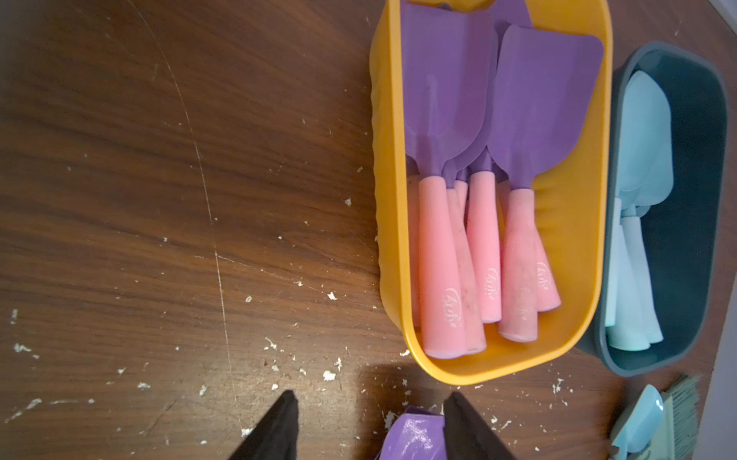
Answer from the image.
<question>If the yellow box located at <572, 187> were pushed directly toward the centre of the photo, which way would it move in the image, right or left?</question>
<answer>Left.</answer>
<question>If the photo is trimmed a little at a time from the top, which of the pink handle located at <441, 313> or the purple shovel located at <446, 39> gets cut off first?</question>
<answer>The purple shovel.</answer>
